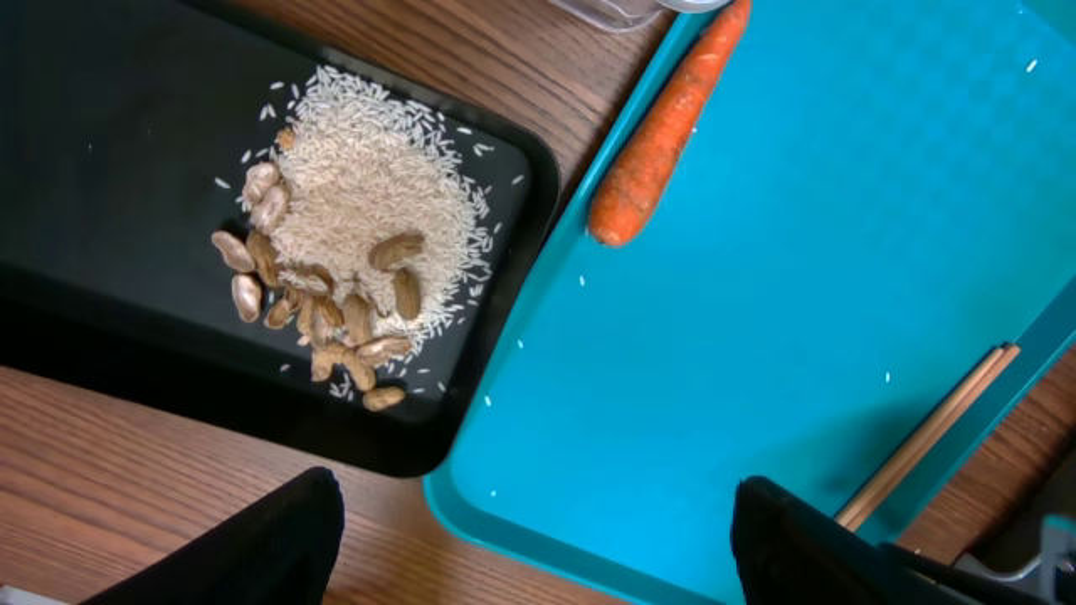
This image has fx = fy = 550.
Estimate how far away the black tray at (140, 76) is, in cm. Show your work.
True size: about 18.7 cm
Edge pixels: (190, 416), (300, 36)
Size in pixels = sqrt((300 - 190)^2 + (416 - 36)^2) = 396 px
Depth = focal length * true size / size in pixels = 550 * 18.7 / 396 = 26.0 cm
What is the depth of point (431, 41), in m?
0.252
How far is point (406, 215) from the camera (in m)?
0.271
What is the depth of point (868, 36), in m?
0.265
